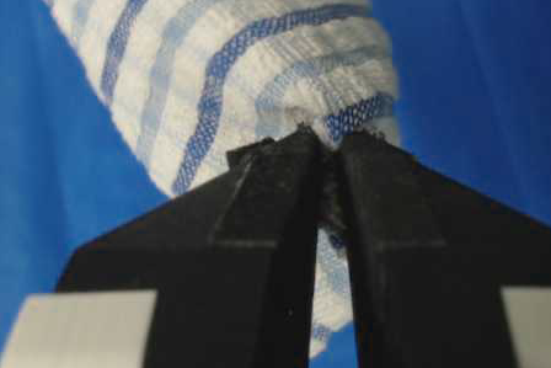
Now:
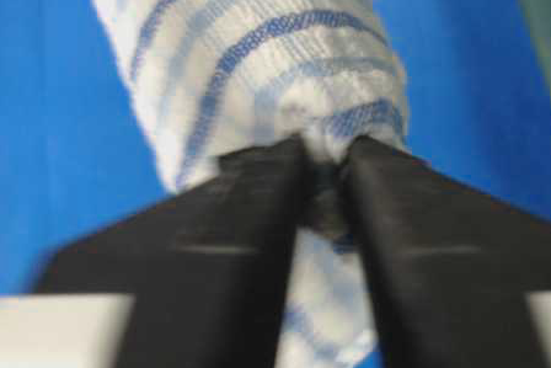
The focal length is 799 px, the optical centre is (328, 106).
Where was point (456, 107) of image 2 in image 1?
out of view
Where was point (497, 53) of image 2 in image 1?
out of view
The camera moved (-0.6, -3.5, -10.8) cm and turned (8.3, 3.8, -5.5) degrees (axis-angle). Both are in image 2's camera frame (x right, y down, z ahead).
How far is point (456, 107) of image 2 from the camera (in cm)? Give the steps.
In image 1: out of view, so can't triangulate
Depth by eye ≈ 66.8 cm
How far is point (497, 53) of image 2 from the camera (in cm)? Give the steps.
In image 1: out of view, so can't triangulate
Depth by eye ≈ 69.1 cm
